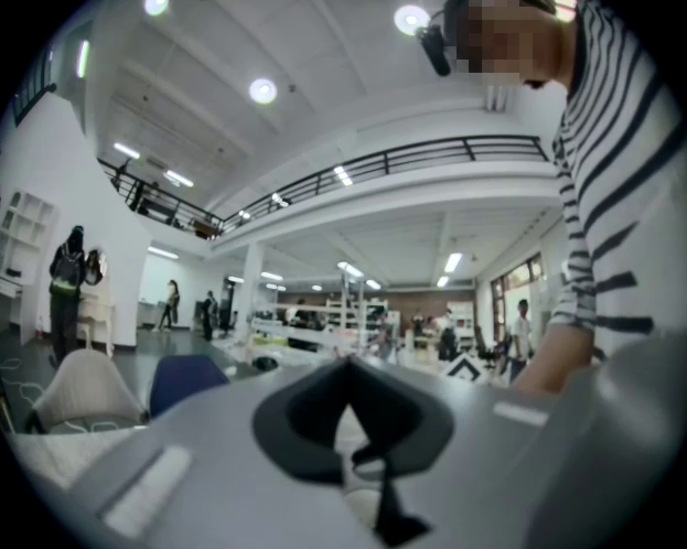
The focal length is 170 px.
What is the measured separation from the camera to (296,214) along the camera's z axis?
2.511 meters

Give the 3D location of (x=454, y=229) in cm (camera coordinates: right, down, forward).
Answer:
(198.2, -80.0, 258.8)

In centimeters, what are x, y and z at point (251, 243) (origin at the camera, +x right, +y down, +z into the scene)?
(-181.0, -62.4, 302.7)

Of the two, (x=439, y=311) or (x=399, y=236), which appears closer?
(x=399, y=236)

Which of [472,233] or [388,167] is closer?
[388,167]

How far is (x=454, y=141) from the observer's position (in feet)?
6.051

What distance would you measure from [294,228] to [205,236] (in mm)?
4078

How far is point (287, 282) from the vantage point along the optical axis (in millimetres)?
2792

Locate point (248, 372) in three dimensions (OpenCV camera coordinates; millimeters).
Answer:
(-1566, 1611, 2298)

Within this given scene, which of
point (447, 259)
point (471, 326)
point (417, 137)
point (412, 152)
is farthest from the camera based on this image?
point (471, 326)

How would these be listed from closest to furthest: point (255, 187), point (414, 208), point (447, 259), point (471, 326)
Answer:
point (414, 208) → point (447, 259) → point (471, 326) → point (255, 187)

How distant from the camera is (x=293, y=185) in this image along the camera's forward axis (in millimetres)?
3147

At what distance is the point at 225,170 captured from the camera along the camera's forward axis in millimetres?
4772

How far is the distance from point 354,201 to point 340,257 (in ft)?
7.434

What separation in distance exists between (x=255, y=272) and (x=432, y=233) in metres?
3.334

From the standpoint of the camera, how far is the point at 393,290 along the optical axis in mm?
6323

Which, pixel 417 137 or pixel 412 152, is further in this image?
pixel 417 137

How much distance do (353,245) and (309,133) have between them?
308.1 centimetres

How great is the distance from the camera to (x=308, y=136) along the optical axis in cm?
339.7

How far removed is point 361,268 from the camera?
4639 millimetres

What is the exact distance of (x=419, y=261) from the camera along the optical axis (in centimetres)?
409.3

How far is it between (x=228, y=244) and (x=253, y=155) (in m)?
3.262

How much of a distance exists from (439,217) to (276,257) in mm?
3968
